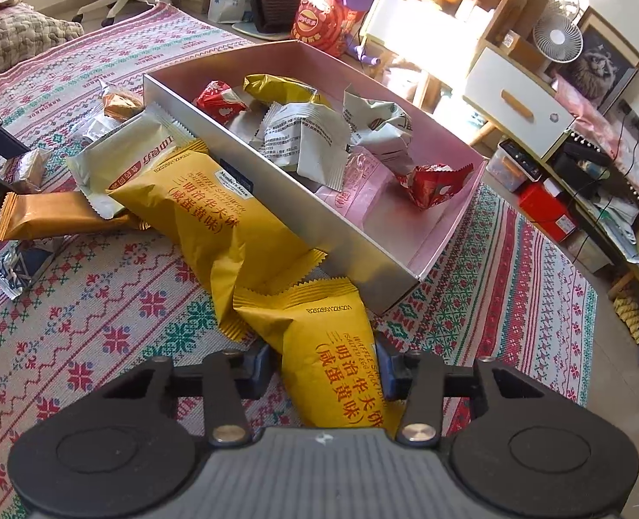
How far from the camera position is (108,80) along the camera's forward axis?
25.4 centimetres

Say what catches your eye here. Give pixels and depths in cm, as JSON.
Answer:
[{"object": "patterned cloth", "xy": [109, 317], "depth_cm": 14.2}, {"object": "pink box", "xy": [340, 238], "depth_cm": 17.4}, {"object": "yellow waffle packet", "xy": [339, 360], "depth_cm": 11.0}, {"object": "yellow packets", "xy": [209, 217], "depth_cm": 14.2}]

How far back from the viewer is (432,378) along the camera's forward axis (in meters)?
0.079

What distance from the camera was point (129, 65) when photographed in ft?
0.908

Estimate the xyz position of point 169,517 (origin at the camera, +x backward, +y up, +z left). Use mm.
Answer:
(-32, -38, 22)

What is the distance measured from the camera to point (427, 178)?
23.1 cm

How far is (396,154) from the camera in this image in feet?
0.781

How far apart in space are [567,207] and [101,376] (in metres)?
1.258

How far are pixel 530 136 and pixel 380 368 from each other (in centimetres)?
108.8

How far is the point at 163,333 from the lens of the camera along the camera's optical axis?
0.489 ft

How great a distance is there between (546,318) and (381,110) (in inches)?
9.64

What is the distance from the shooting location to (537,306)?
255 millimetres

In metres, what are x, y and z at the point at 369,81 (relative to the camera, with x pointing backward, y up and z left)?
(-0.299, 0.187, -0.052)

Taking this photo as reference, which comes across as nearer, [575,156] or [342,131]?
[342,131]

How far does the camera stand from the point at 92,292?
0.474 feet

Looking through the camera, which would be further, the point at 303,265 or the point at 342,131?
the point at 342,131

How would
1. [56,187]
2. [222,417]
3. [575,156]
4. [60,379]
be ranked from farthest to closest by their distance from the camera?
[575,156]
[56,187]
[60,379]
[222,417]

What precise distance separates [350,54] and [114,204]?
132.2 cm
